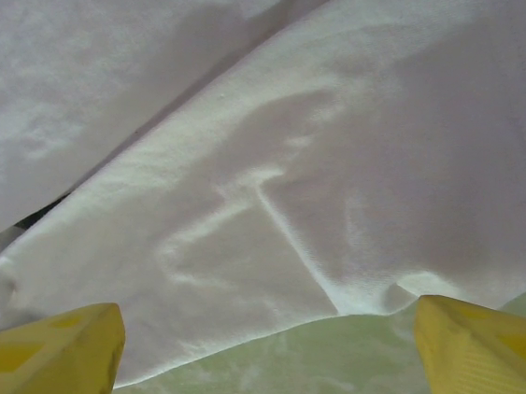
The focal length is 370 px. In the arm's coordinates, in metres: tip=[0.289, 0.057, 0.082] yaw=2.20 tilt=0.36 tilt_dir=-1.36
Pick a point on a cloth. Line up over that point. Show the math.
Cloth: at (365, 168)
Going straight down, the gripper lands at: (319, 215)
Offset right in the image ~ 0.018 m
Offset up in the image ~ 0.021 m
Image right, in the arm's axes = (cos(yaw), sin(yaw)) = (cos(2.20), sin(2.20)) = (-0.589, 0.808)
Image up, in the arm's axes = (-sin(yaw), cos(yaw)) = (-0.808, -0.589)
Move = offset right * image right + offset up * image up = 0.018 * (-0.589, 0.808) + 0.021 * (-0.808, -0.589) = (-0.028, 0.002) m
Target = tip + move = (0.289, 0.057) + (-0.028, 0.002) = (0.261, 0.059) m
Distance to move = sqrt((-0.028)**2 + 0.002**2) = 0.028 m
Lined up before the move (within 0.02 m)? 0.028 >= 0.02, so no
